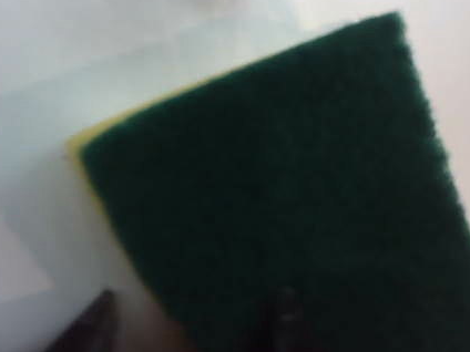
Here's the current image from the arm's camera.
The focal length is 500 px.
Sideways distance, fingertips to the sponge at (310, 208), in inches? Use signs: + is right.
1.0
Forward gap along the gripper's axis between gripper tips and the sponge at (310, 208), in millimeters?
24
